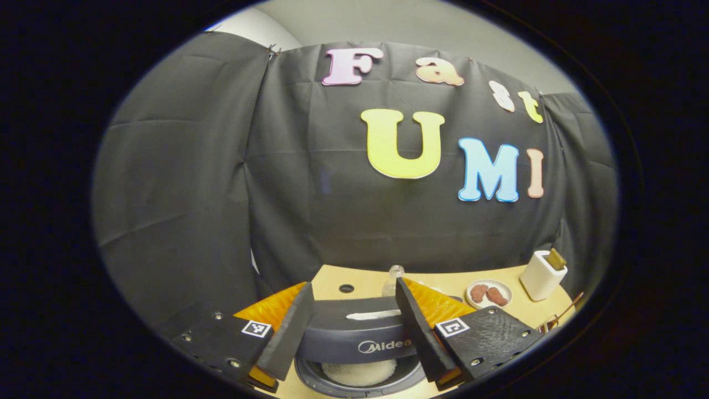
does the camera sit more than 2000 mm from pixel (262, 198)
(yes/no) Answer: no
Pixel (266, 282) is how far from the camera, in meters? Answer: I'd estimate 0.819 m.
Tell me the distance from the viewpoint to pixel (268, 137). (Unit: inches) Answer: 27.9 in or so.
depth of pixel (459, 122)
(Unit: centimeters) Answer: 63.0 cm, roughly.
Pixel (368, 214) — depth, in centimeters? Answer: Roughly 70.3 cm from the viewpoint.
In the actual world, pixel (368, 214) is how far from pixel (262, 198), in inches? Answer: Just about 19.3 in.
